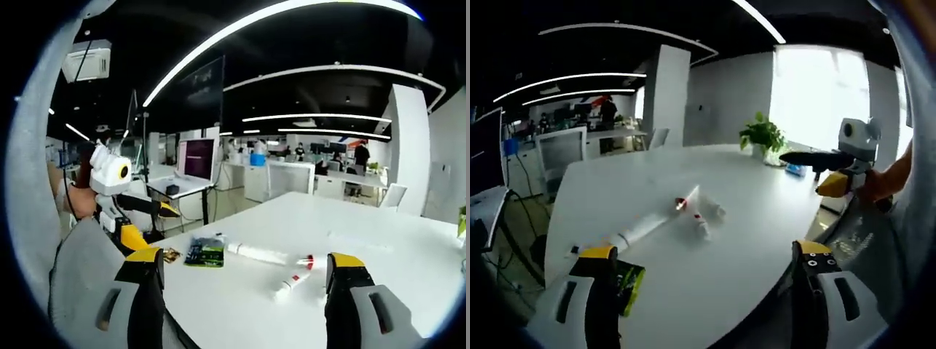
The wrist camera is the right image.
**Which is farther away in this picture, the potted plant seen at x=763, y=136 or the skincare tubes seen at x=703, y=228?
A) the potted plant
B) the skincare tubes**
A

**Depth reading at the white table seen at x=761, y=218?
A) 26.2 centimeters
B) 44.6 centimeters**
B

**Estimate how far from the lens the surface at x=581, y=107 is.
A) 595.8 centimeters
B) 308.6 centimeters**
B

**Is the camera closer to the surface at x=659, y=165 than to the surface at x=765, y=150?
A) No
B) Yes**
B

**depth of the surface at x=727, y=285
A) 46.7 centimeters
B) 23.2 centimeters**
B

